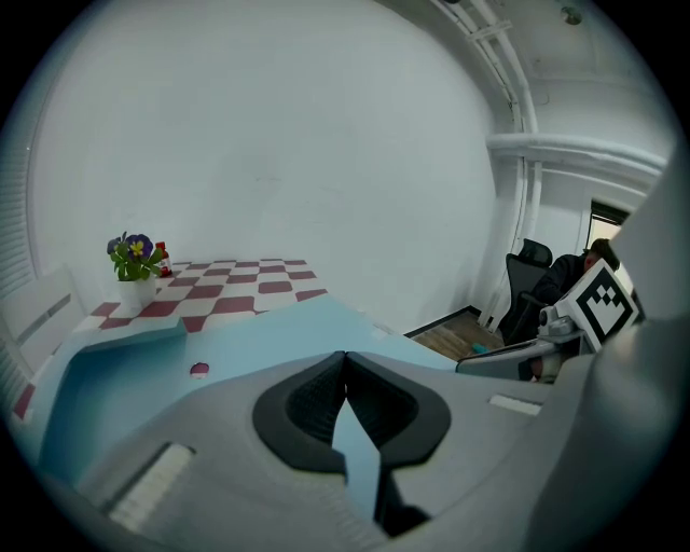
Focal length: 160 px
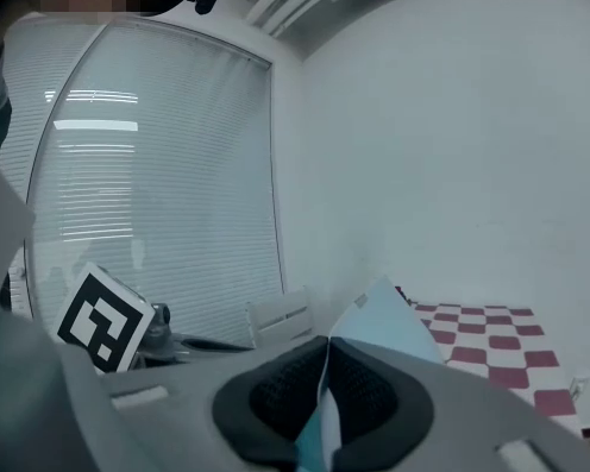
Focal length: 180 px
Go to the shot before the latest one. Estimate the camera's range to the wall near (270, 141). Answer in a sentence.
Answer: The camera is separated from the wall near (270, 141) by 465 mm.
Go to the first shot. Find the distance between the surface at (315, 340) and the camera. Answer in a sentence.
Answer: Relative to the camera, the surface at (315, 340) sits at a depth of 238 mm.
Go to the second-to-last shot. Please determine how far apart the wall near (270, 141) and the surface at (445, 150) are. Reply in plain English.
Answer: Straight-line distance, the wall near (270, 141) to the surface at (445, 150): 1085 mm.
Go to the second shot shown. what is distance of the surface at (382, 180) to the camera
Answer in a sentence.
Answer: As far as I can tell, the surface at (382, 180) is 747 mm from the camera.
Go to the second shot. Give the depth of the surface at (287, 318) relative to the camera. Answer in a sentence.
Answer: The distance between the camera and the surface at (287, 318) comes out to 866 mm.
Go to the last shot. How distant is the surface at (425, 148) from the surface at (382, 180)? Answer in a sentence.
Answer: Taking depth into account, the surface at (382, 180) and the surface at (425, 148) are 235 mm apart.
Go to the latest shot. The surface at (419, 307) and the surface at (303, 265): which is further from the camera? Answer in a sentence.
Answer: Out of the surface at (419, 307) and the surface at (303, 265), the one further from the camera is the surface at (303, 265).
